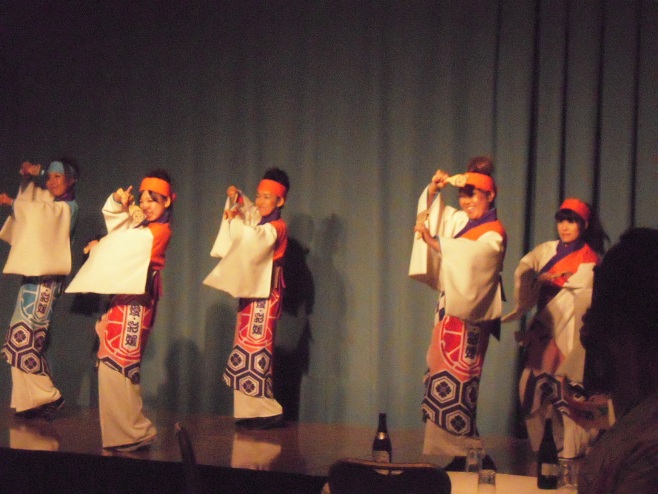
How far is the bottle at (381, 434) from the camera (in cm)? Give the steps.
Opposite edges: (382, 412), (382, 462)
True size ~ 20.0 cm
Apparent size = 462 - 412 = 50 px
Focal length ~ 1860 px
Depth = focal length * true size / apparent size = 1860 * 20.0 / 50 = 744.0 cm
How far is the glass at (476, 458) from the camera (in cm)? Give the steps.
Opposite edges: (475, 447), (475, 472)
True size ~ 10.0 cm
Apparent size = 472 - 447 = 25 px
Depth = focal length * true size / apparent size = 1860 * 10.0 / 25 = 744.0 cm
